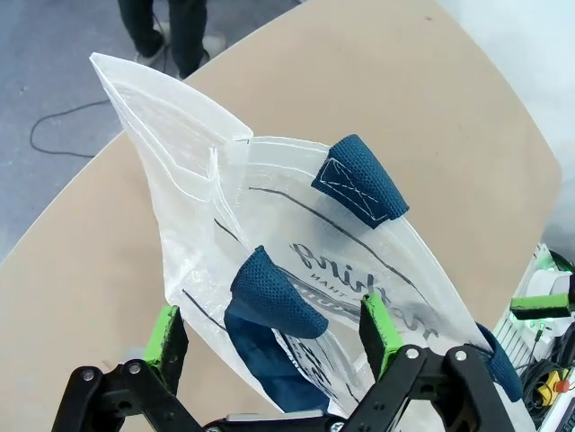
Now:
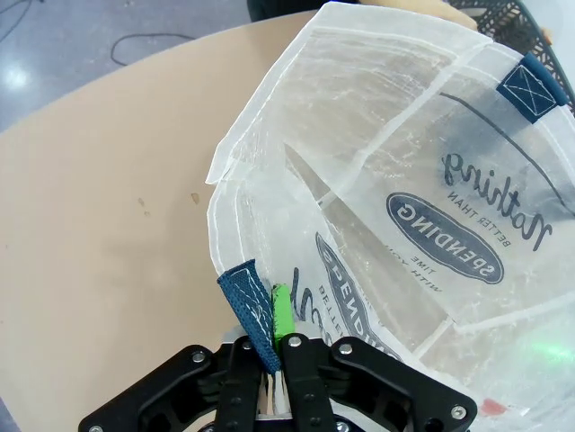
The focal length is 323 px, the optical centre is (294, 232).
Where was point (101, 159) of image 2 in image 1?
[28, 355]
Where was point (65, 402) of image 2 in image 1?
out of view
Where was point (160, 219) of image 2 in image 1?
hidden
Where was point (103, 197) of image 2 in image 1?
[45, 385]
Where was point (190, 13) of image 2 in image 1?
[82, 77]
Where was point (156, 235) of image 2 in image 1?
hidden
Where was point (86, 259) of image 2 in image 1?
out of view
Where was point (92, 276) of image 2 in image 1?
out of view
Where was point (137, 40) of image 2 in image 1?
[43, 126]
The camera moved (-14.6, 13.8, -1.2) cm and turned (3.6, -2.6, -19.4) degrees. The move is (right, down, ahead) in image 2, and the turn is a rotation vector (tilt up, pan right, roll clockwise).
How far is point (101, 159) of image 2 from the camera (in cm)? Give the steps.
Match in image 1: (28, 355)
Lens distortion: too large to triangulate
Depth by eye ≈ 31.7 cm
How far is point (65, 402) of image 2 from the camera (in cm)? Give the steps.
Match in image 1: out of view, so can't triangulate
Depth by eye ≈ 27.9 cm
